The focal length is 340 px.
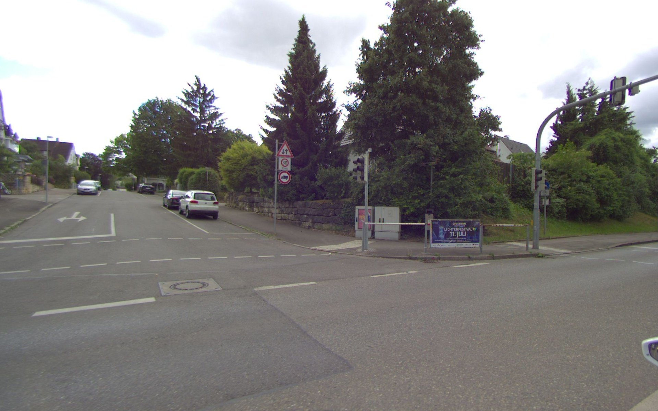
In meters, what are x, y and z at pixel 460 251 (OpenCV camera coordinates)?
(4.25, 1.38, 11.08)

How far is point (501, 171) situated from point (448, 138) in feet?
31.8

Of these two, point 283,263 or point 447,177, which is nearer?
point 283,263

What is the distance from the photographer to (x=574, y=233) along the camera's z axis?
1852 cm

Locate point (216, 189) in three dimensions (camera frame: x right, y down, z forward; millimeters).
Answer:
(-13719, -2179, 40386)

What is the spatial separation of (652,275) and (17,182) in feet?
138

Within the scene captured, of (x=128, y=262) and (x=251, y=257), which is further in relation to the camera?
(x=251, y=257)

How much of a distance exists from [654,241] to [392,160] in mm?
13465

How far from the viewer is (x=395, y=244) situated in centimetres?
1243

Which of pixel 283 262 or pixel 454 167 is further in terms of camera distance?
pixel 454 167

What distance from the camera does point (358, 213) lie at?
1571cm

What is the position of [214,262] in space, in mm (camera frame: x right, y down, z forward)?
(-2841, 1277, 8205)

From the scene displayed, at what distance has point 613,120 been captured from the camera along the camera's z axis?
29.6 m

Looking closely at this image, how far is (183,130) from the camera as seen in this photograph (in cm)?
6297

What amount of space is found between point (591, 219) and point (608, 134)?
335 inches

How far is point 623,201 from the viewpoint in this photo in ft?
90.3

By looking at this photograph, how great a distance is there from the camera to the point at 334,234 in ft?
50.8

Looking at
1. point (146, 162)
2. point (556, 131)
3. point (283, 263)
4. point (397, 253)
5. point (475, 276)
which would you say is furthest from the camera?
point (146, 162)

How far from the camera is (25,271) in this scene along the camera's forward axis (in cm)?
689

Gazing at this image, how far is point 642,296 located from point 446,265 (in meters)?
3.87

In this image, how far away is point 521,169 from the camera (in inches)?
937

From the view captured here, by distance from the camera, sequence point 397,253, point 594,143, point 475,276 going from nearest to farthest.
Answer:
point 475,276 < point 397,253 < point 594,143

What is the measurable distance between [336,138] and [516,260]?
49.2 ft
